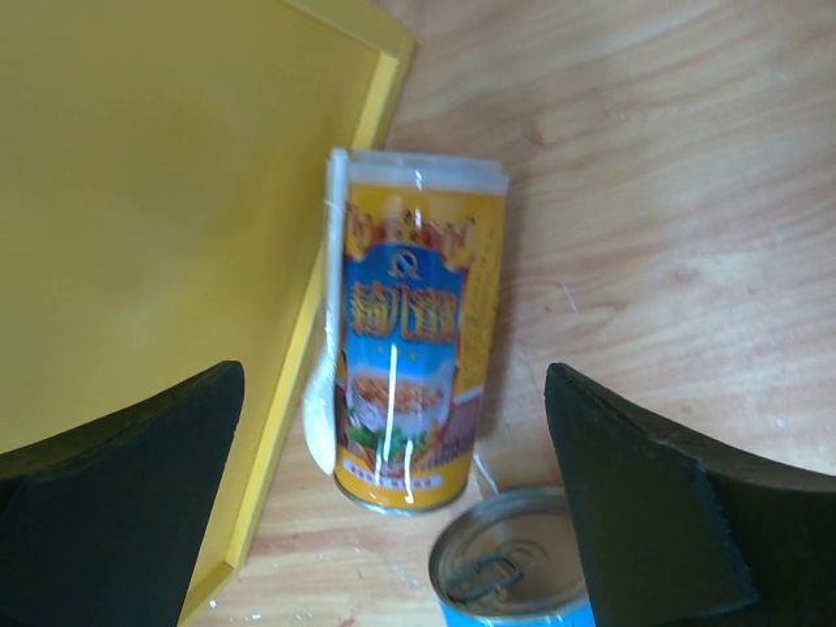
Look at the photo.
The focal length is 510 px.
<question>what depth is the blue-labelled can at
[centimetres]</question>
<answer>Roughly 20.9 centimetres</answer>
<question>Would you mind estimating how wide the labelled tin at (425, 218) is (centimetres)?</question>
<answer>Roughly 6.3 centimetres</answer>
<question>depth of the labelled tin at (425, 218)
[centimetres]</question>
<answer>Roughly 17.7 centimetres</answer>
<question>real length of the labelled tin at (425, 218) (centimetres)?</question>
<answer>Roughly 14.2 centimetres</answer>
